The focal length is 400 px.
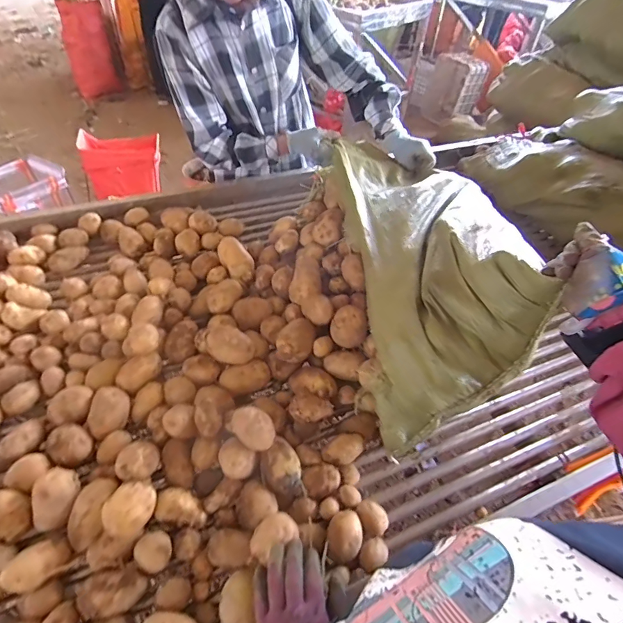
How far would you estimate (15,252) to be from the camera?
89.2 centimetres

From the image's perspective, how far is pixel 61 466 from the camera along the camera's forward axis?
0.60 metres

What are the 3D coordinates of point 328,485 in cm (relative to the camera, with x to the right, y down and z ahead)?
(2.7, 27.2, 62.7)

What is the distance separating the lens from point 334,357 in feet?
2.42

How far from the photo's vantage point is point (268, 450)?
64.6cm

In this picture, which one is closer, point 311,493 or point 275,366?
point 311,493

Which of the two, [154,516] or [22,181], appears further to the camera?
[22,181]

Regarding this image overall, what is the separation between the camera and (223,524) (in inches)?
23.70

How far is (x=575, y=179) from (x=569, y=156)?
0.430 feet

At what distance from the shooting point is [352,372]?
728 millimetres

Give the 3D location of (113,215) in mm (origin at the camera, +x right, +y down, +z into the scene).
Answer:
(-502, -243, 1020)

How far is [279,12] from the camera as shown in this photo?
36.58 inches

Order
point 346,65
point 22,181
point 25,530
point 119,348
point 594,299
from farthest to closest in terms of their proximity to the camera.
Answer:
1. point 22,181
2. point 346,65
3. point 119,348
4. point 25,530
5. point 594,299

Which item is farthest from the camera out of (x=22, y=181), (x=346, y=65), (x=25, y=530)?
(x=22, y=181)

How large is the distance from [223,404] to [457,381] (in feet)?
1.30

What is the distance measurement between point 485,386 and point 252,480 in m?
0.40

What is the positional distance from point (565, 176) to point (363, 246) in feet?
2.50

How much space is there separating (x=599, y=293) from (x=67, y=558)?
75.8 cm

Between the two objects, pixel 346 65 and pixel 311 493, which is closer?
pixel 311 493

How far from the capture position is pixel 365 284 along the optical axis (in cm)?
78.2

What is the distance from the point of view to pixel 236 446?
639mm

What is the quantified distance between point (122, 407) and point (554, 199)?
123.6cm

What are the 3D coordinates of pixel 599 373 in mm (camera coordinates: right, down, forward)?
(321, 69, 448)
